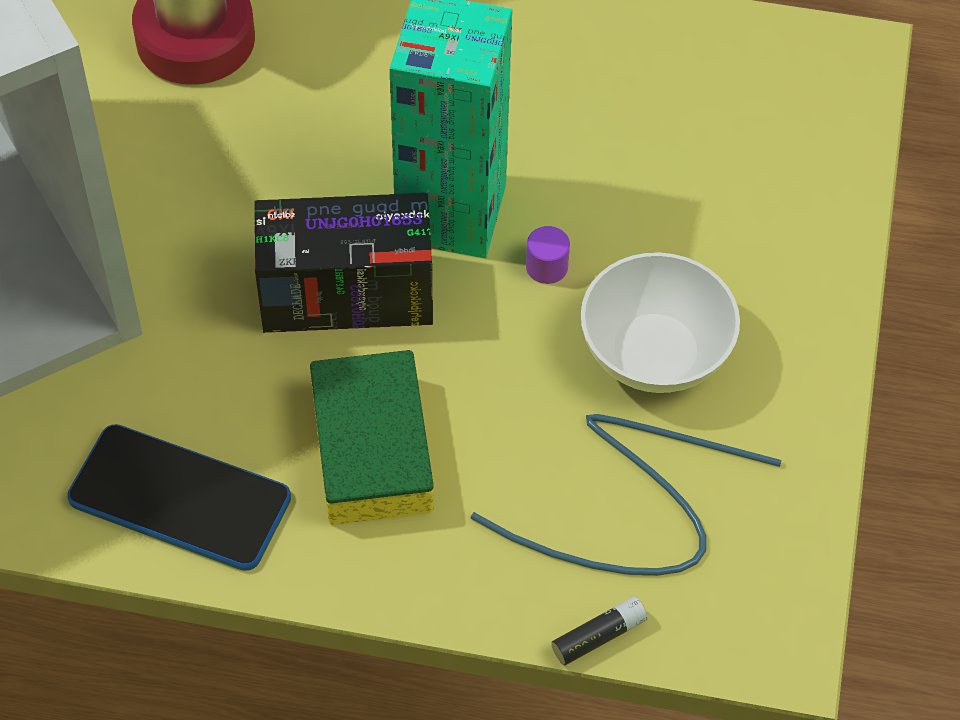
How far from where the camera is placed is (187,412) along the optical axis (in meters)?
1.525

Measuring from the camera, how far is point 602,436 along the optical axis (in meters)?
1.514

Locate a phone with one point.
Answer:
(180, 497)

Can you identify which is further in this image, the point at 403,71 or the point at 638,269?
the point at 638,269

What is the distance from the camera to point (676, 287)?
5.126ft

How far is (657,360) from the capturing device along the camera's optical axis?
154.9 centimetres

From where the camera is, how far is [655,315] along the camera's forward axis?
1569 millimetres

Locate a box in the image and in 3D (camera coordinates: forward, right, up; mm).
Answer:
[453,117], at (1468, -18, 166)

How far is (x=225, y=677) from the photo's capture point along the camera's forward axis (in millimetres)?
2087

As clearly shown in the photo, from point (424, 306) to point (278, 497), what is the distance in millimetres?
179

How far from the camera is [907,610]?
213.4cm

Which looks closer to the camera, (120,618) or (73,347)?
(73,347)

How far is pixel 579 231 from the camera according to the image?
161.5 centimetres

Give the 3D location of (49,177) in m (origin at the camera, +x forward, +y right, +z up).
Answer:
(1.530, -0.307, 0.130)

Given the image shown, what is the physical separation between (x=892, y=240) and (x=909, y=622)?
0.467 metres

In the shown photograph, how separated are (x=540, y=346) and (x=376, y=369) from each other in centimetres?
13.0

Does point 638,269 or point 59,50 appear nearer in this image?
point 59,50

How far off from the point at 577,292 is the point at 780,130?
0.733 ft

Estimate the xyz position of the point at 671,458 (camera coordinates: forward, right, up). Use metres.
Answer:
(1.510, 0.135, -0.069)
